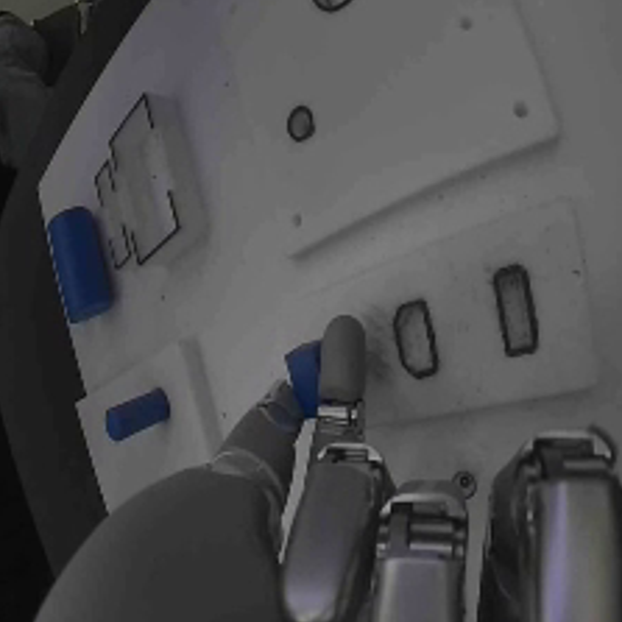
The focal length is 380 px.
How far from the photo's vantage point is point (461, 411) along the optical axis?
13.7 cm

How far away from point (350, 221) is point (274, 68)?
66 millimetres

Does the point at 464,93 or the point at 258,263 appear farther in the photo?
the point at 258,263

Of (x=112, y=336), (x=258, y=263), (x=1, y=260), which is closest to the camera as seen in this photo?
(x=258, y=263)

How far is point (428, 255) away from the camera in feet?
0.445

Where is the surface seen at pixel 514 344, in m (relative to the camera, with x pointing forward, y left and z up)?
(0.122, -0.070, -0.006)

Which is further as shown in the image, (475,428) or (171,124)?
(171,124)

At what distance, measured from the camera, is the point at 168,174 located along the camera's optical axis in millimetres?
181

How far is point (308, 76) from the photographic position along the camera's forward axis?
15.3 cm

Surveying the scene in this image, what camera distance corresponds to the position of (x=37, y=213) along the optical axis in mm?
303

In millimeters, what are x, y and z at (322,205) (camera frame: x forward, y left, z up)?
(155, -5, 34)

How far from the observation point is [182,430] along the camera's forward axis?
19.9 centimetres

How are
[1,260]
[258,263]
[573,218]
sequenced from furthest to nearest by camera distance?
[1,260] → [258,263] → [573,218]

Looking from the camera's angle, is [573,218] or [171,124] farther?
[171,124]

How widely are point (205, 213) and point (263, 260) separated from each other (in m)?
0.042

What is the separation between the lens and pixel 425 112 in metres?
0.132

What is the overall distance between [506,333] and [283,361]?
9.6 centimetres

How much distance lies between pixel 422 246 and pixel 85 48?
0.278 metres

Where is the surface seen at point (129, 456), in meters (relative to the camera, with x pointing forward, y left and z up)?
(0.231, 0.125, -0.076)

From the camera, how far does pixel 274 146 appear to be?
16.3 centimetres

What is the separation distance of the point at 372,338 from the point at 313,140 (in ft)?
0.224

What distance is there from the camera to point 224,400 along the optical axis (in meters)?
0.197

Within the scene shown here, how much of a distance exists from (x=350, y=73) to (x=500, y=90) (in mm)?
55
